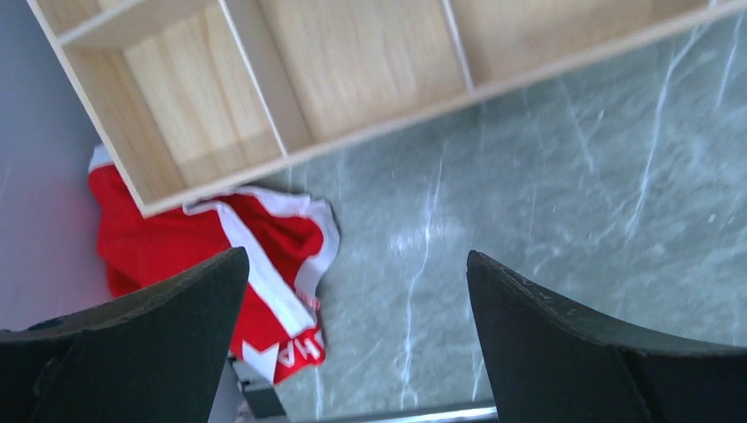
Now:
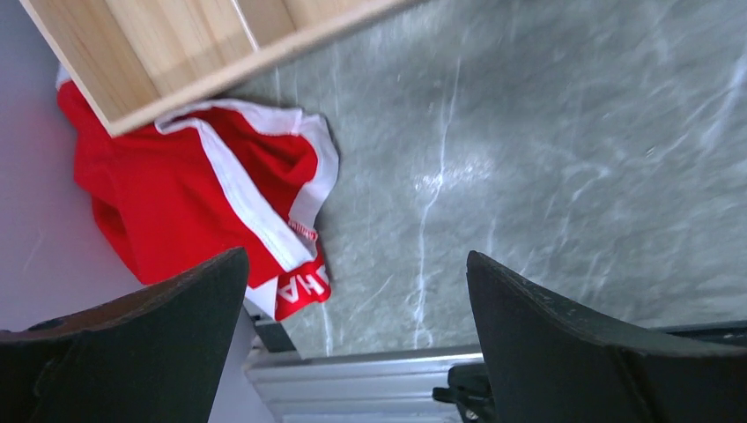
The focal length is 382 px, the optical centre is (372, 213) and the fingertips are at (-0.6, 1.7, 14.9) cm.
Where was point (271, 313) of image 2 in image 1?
[270, 377]
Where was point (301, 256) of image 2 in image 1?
[305, 323]
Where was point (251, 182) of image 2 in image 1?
[265, 257]
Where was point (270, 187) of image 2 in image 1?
[281, 261]
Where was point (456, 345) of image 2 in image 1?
[439, 404]
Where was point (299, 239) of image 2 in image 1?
[304, 306]
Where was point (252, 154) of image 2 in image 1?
[266, 233]
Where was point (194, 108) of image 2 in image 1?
[218, 194]
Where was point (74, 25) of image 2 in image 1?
[123, 125]
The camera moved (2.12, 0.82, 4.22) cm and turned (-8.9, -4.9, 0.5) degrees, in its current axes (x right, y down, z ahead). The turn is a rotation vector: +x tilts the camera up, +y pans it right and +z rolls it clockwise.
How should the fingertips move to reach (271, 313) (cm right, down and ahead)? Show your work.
Same point in image 1: (270, 377)
Lens distortion: small
With the camera's turn undone = (270, 377) rotated by (8.9, 4.9, -0.5) degrees = (310, 309)
Disparity in x = 310 − 271 = 39 px
Pixels from centre = 310 − 372 = -62 px
Depth = (focal length × move right − pixels from centre × move ahead) ÷ disparity = (382 × 2.12 − (-62) × 4.22) ÷ 39 = (809.84 − (-261.64)) ÷ 39 = 1071.48 ÷ 39 = 27.5 cm
Right of the camera = (x − centre x) × depth ÷ focal length = (271 − 372) × 27.5 ÷ 382 = -7.3 cm
Down from the camera = (y − centre y) × depth ÷ focal length = (313 − 213) × 27.5 ÷ 382 = 7.2 cm
Offset = (right, down, depth) − fingertips = (-7.3, 7.2, 27.5) − (-0.6, 1.7, 14.9) = (-6.7, 5.5, 12.6) cm
Would the fingertips close on that exact spot? no
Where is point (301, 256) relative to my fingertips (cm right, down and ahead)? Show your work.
Same point in image 1: (305, 323)
Lens distortion: small
With the camera's turn undone = (305, 323) rotated by (8.9, 4.9, -0.5) degrees = (341, 261)
Disparity in x = 341 − 301 = 40 px
Pixels from centre = 341 − 372 = -31 px
Depth = (focal length × move right − pixels from centre × move ahead) ÷ disparity = (382 × 2.12 − (-31) × 4.22) ÷ 40 = (809.84 − (-130.82)) ÷ 40 = 940.66 ÷ 40 = 23.5 cm
Right of the camera = (x − centre x) × depth ÷ focal length = (301 − 372) × 23.5 ÷ 382 = -4.4 cm
Down from the camera = (y − centre y) × depth ÷ focal length = (256 − 213) × 23.5 ÷ 382 = 2.6 cm
Offset = (right, down, depth) − fingertips = (-4.4, 2.6, 23.5) − (-0.6, 1.7, 14.9) = (-3.8, 0.9, 8.6) cm
Would the fingertips close on that exact spot? no
